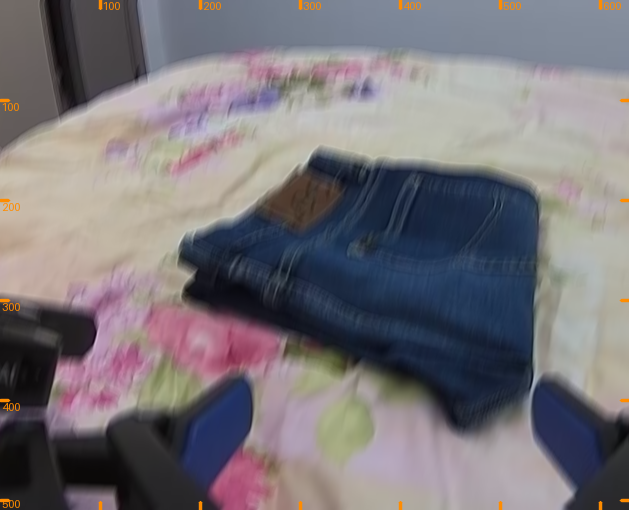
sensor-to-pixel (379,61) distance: 117 centimetres
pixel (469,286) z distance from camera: 39 centimetres
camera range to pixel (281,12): 257 centimetres
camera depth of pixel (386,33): 233 centimetres
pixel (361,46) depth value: 243 centimetres
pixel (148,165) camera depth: 72 centimetres
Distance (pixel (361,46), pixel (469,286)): 226 centimetres
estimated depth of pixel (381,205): 52 centimetres
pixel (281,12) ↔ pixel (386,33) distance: 58 centimetres
